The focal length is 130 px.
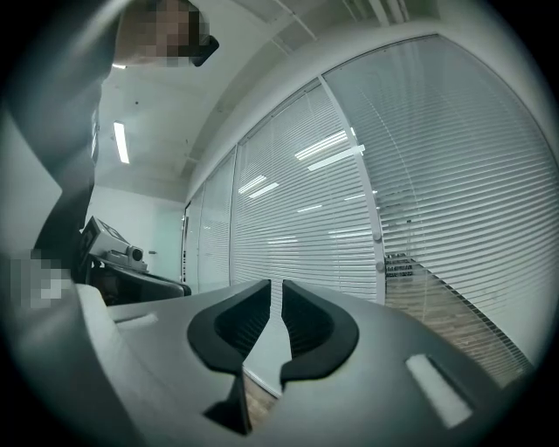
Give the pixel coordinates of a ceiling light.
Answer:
[120, 142]

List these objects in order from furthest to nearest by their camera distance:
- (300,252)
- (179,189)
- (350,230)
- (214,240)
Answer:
(179,189), (214,240), (300,252), (350,230)

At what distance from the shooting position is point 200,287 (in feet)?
5.23

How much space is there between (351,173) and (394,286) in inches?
17.36

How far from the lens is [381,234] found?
1.219ft

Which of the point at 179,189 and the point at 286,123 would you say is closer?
the point at 286,123

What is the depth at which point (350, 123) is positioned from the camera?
18.66 inches

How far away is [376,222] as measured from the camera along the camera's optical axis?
15.44 inches

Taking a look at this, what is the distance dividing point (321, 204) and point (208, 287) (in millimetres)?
1563

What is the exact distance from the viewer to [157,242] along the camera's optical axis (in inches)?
106.13

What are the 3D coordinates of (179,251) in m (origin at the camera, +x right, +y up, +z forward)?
(-2.765, -0.838, 3.062)

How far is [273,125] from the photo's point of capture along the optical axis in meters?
0.90

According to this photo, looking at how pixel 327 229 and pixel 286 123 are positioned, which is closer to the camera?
pixel 327 229

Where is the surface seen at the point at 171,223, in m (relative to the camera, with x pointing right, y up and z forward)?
(-2.963, -0.092, 3.005)

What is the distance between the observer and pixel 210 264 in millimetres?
1366

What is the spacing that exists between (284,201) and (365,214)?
42.2cm

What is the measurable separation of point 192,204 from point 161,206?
4.104 ft

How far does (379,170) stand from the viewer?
0.39 metres
